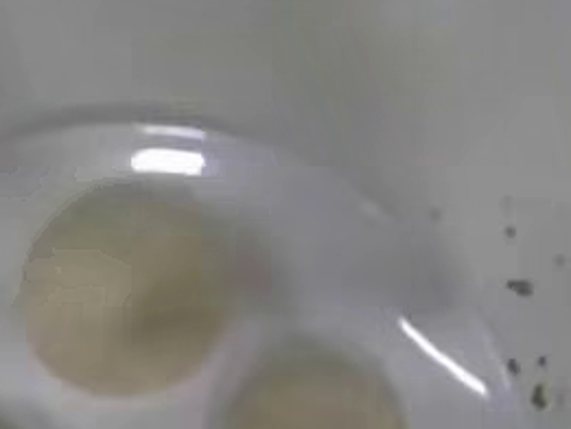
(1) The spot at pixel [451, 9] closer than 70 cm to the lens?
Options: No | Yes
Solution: Yes
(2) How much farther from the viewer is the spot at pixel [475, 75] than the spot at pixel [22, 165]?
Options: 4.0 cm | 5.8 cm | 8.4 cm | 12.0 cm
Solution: 8.4 cm
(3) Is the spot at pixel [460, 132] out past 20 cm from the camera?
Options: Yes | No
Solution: Yes
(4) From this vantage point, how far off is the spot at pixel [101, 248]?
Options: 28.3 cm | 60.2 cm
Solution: 28.3 cm
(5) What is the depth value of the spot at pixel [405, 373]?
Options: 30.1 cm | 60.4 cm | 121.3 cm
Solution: 30.1 cm
